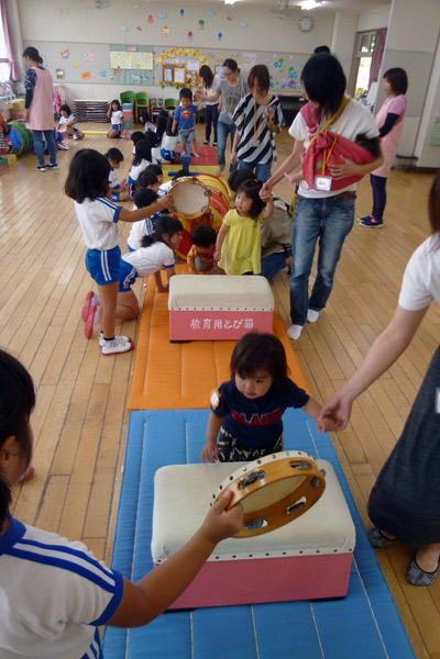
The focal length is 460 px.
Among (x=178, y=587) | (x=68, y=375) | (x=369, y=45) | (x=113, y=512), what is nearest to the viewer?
(x=178, y=587)

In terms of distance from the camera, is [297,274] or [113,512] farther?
[297,274]

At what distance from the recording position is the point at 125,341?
3164 mm

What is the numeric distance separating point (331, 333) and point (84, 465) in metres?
2.06

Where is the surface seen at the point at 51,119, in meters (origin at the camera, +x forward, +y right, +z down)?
(7.60, -2.80, -3.49)

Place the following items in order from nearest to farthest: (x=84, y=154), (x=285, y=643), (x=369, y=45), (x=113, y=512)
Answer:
(x=285, y=643) < (x=113, y=512) < (x=84, y=154) < (x=369, y=45)

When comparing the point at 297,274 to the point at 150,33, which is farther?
the point at 150,33

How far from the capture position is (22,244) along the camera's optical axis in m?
4.89

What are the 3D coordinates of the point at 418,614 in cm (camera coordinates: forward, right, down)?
(169, 73, 105)

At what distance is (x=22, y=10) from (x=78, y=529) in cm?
1445

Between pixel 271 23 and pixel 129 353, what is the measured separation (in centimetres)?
1312

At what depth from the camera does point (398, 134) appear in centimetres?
537

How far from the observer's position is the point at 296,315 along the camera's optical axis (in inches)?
132

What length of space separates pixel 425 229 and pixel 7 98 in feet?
28.0

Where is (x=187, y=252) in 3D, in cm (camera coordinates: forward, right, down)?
(448, -32, -76)

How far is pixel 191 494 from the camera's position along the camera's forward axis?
161 centimetres

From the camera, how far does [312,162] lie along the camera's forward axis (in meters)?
2.75

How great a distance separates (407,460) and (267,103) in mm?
4263

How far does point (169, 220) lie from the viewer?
3.55 m

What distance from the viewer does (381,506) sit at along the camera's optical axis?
5.82ft

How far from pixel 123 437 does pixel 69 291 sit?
1.91 metres

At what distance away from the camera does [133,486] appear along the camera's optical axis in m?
2.07

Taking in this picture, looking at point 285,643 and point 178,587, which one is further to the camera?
point 285,643
